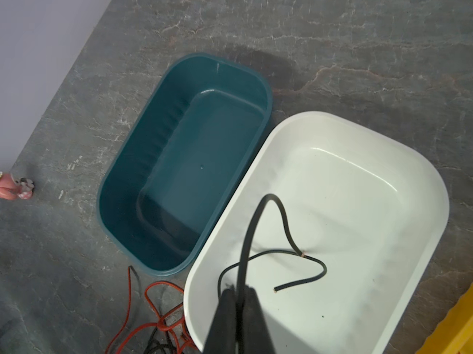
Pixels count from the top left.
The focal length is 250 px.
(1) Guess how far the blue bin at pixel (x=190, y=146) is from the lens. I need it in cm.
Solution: roughly 36.2cm
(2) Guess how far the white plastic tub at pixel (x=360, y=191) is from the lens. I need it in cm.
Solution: roughly 27.0cm
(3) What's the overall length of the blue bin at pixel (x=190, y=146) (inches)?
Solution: roughly 9.7in
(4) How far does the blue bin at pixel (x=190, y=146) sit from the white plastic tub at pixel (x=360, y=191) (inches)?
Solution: roughly 9.1in
